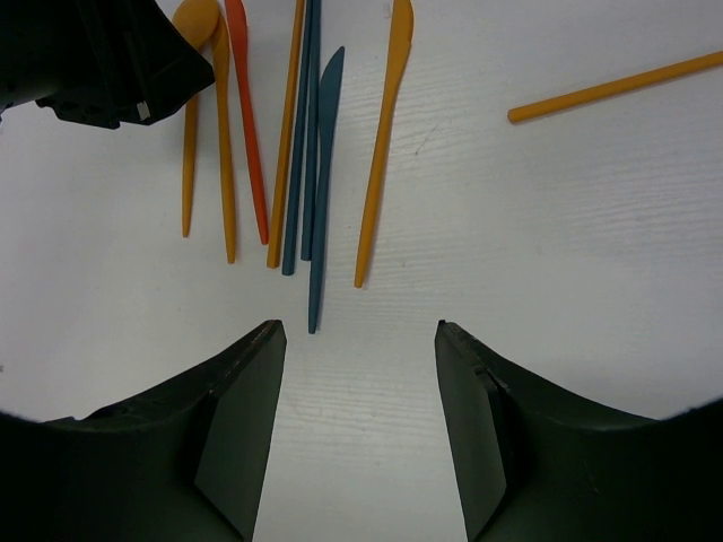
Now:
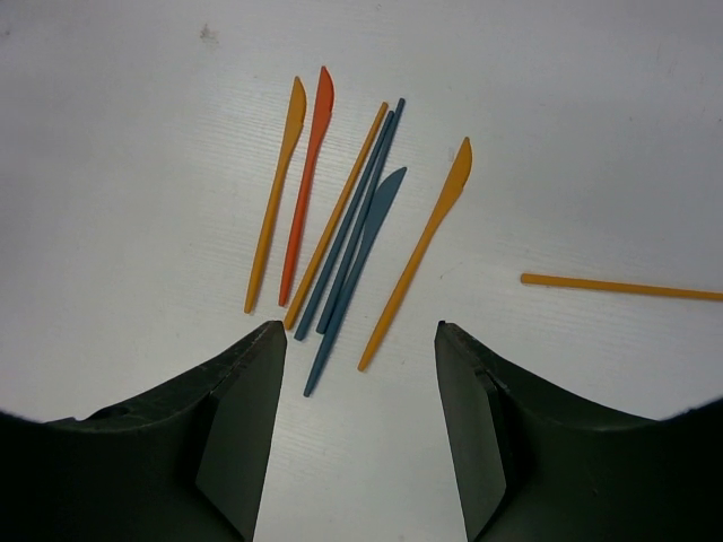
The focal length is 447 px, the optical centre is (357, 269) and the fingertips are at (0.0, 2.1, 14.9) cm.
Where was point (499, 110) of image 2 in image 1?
out of view
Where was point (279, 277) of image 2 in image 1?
[253, 216]
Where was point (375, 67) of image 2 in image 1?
out of view
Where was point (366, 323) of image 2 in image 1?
[351, 234]
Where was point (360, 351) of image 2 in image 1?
[353, 267]
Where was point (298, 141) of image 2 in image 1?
[229, 71]
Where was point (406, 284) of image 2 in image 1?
[380, 179]
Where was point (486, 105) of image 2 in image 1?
out of view
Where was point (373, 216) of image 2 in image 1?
[324, 115]
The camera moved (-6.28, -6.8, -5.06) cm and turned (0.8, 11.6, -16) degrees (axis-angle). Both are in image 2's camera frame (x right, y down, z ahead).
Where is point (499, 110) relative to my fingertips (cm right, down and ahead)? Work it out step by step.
Match in image 1: out of view, so can't triangulate
Depth ≈ 32.1 cm
Right of the camera = (x - centre x) × depth / focal length = (499 - 357) × 32.1 / 447 = 10.2 cm
Down from the camera = (y - centre y) × depth / focal length = (110 - 269) × 32.1 / 447 = -11.4 cm
Offset = (right, down, depth) - fingertips = (10.2, -11.4, 32.1) - (0.0, 2.1, 14.9) = (10.2, -13.5, 17.2) cm
Between the fingers? no
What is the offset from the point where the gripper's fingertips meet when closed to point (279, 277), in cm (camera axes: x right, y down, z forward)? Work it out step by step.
Match in image 1: (253, 216)
Lens distortion: small
With the camera's turn undone = (253, 216) rotated by (-0.8, -11.6, 16) degrees = (173, 177)
Disparity in x = 173 - 279 = -106 px
Pixels from centre = 173 - 357 = -184 px
Depth = (focal length × move right - pixels from centre × move ahead) / disparity = (447 × (-6.28) - (-184) × (-5.06)) / (-106) = (-2807.16 - 931.04) / (-106) = -3738.2 / (-106) = 35.3 cm
Right of the camera = (x - centre x) × depth / focal length = (279 - 357) × 35.3 / 447 = -6.2 cm
Down from the camera = (y - centre y) × depth / focal length = (277 - 269) × 35.3 / 447 = 0.6 cm
Offset = (right, down, depth) - fingertips = (-6.2, 0.6, 35.3) - (0.0, 2.1, 14.9) = (-6.2, -1.5, 20.4) cm
Between the fingers? no
